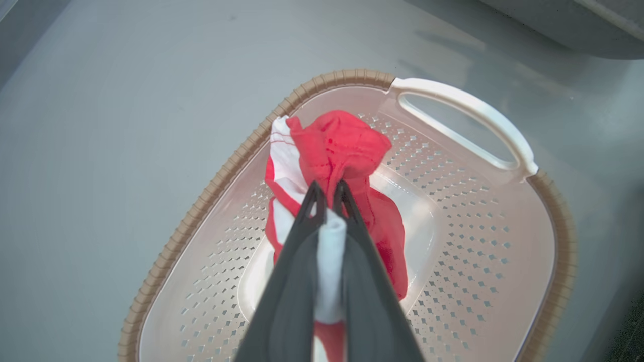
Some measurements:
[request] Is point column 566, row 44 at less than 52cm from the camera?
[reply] Yes
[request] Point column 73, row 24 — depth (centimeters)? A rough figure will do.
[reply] 34cm
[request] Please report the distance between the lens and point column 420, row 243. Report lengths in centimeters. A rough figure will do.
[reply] 26cm
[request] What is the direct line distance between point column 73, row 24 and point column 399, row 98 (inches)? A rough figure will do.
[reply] 19in
